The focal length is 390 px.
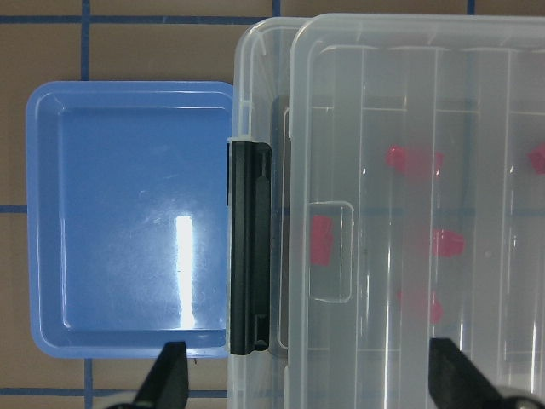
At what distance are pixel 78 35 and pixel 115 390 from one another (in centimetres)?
45.0

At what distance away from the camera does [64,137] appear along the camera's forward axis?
1.601ft

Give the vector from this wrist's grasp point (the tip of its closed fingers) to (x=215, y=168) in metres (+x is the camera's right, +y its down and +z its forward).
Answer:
(-0.088, -0.103, 0.331)

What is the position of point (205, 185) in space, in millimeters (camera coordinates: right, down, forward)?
(-88, -23, 492)

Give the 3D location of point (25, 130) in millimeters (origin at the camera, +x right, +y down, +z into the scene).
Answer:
(-298, -87, 467)

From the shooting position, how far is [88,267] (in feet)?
1.63

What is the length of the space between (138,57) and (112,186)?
162mm

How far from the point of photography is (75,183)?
49.1cm

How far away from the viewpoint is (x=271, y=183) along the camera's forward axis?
0.33 meters

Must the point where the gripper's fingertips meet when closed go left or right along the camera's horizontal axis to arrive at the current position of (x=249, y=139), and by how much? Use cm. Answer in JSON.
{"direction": "left", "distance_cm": 3.3}

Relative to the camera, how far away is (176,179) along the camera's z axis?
492 mm

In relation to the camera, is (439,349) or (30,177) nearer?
(439,349)

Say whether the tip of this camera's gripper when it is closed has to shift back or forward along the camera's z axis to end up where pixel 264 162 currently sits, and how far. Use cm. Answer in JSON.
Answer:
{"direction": "forward", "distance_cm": 16.3}

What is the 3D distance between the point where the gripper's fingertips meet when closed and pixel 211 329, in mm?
368

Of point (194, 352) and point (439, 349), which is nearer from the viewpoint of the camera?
point (439, 349)

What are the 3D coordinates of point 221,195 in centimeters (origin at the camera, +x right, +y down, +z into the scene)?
(-6.8, -1.0, 49.3)

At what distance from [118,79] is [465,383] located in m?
0.49

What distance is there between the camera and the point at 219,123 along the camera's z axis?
19.26 inches

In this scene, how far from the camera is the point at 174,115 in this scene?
488 mm

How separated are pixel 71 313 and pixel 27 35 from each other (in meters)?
0.35

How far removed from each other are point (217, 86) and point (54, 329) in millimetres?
359

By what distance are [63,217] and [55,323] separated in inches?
5.19

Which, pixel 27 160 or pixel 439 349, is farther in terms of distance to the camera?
pixel 27 160

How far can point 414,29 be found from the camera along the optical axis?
12.11 inches

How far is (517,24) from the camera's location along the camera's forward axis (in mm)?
303
